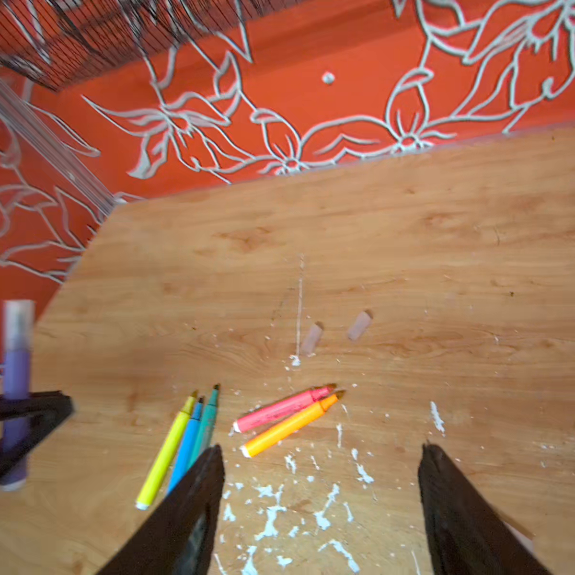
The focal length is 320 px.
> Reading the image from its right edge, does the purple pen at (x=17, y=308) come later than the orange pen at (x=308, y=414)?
yes
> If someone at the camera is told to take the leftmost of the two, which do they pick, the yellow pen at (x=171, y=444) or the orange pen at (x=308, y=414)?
the yellow pen
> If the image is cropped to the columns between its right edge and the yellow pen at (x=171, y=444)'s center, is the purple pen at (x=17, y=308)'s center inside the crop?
no
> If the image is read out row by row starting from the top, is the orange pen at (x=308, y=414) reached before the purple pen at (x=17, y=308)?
no
